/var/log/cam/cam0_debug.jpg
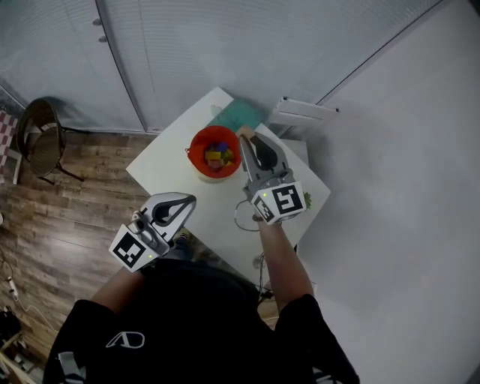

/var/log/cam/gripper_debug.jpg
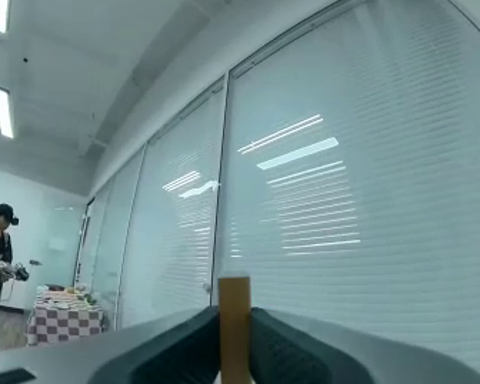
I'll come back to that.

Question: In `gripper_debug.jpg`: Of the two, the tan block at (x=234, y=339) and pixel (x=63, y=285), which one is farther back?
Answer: pixel (x=63, y=285)

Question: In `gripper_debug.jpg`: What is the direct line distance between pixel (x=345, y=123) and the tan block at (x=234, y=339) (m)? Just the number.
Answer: 0.71

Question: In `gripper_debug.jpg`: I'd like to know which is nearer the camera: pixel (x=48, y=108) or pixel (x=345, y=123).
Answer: pixel (x=345, y=123)

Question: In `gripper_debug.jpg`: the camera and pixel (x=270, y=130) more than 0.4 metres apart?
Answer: yep

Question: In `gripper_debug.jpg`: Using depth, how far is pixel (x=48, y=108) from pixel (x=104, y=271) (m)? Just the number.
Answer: 2.95

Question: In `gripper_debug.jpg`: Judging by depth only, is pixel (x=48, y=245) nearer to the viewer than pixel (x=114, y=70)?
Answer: nope

